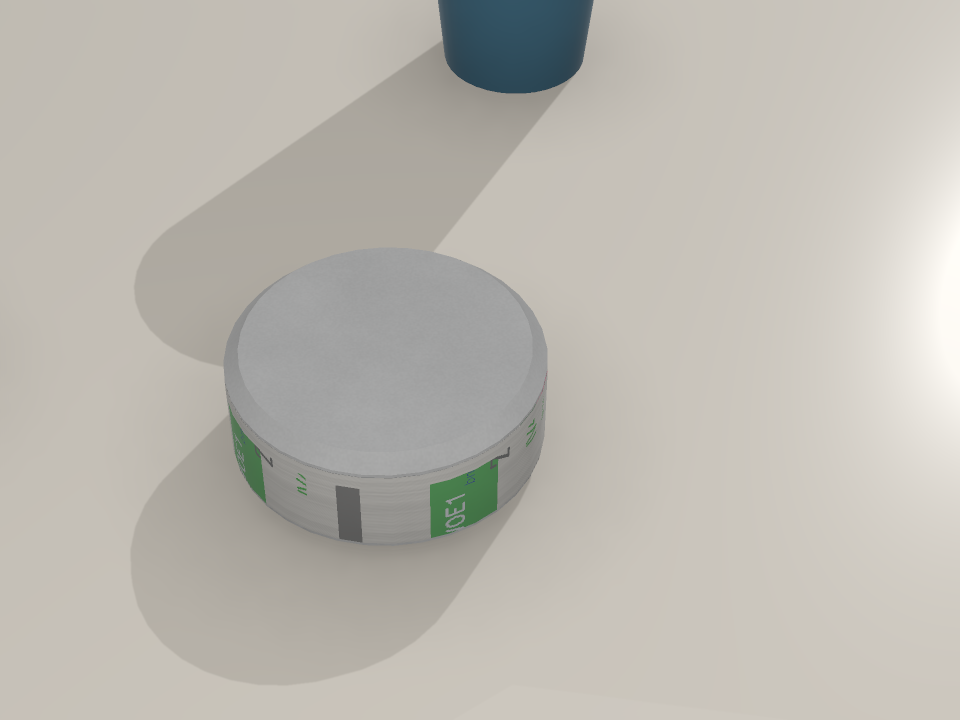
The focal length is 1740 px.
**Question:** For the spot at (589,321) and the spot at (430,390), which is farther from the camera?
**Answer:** the spot at (589,321)

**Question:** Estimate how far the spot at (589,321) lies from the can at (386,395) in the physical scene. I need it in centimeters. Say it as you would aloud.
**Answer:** nine centimetres

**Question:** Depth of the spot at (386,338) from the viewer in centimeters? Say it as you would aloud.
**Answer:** forty-six centimetres

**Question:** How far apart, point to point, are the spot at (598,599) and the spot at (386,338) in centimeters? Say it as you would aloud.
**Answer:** nine centimetres

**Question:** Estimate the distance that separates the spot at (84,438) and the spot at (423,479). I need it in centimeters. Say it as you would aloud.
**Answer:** eleven centimetres

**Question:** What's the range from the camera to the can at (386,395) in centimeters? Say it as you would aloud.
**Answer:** forty-four centimetres

